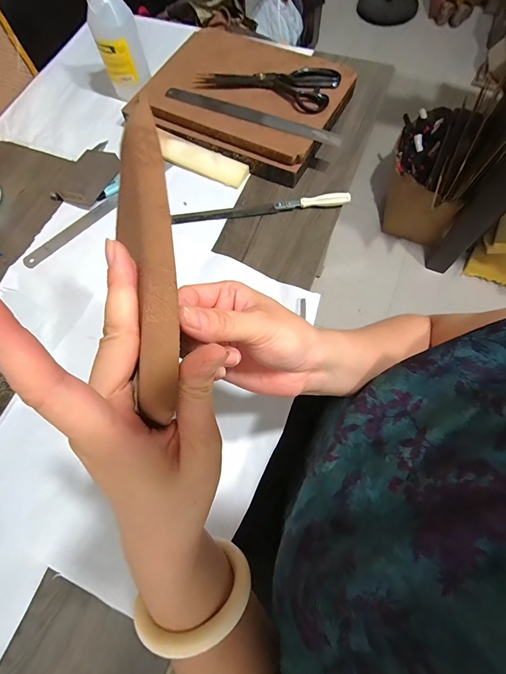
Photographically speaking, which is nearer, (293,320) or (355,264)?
(293,320)

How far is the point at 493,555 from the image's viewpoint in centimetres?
15.4

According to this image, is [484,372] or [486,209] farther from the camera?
[486,209]

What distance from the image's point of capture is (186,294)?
22.1 centimetres

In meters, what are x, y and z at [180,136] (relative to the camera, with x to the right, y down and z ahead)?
(-0.128, -0.352, 0.574)

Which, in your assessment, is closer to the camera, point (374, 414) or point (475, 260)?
point (374, 414)

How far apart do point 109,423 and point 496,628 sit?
18.6 centimetres

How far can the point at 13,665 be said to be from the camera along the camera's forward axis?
0.335m

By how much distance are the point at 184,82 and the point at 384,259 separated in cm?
98.6

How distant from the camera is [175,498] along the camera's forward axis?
0.158m

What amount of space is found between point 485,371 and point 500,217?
126.7cm

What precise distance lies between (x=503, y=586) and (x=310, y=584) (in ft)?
0.376

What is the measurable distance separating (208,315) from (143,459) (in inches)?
3.33

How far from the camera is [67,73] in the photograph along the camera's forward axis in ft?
2.310

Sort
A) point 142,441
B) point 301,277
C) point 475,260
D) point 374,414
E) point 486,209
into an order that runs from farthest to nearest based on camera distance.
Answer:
point 475,260, point 486,209, point 301,277, point 374,414, point 142,441

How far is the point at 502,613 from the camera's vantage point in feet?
0.462

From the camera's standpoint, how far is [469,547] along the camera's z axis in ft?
0.536

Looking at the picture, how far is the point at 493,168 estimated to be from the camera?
1.027 m

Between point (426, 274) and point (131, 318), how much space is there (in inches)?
54.15

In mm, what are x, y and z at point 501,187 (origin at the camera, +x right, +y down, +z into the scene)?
(816, -490, 1069)

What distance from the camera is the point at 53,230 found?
54.6cm

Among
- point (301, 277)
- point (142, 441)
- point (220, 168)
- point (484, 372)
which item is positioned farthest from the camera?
point (220, 168)

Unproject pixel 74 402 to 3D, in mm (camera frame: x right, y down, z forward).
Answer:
(-67, 25, 122)
